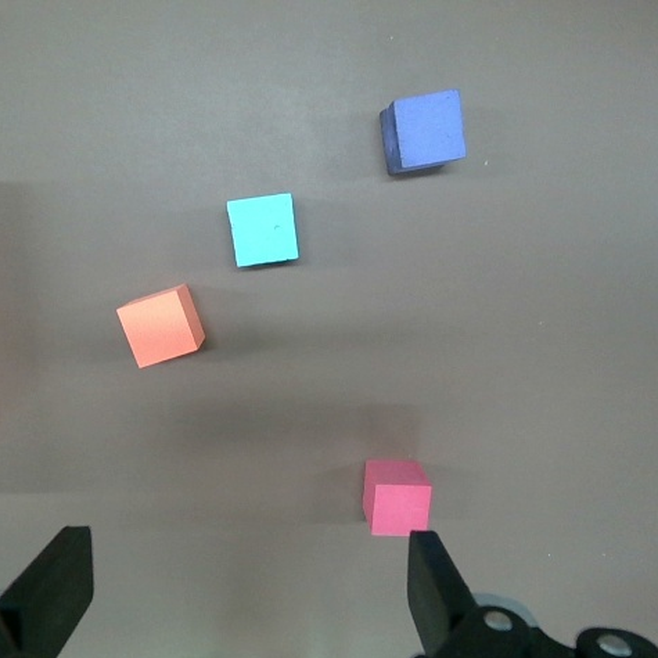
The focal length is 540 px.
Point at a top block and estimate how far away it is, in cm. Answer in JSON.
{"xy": [423, 128], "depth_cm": 47.0}
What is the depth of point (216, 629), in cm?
64.8
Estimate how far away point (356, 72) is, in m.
0.51
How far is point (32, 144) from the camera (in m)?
0.52
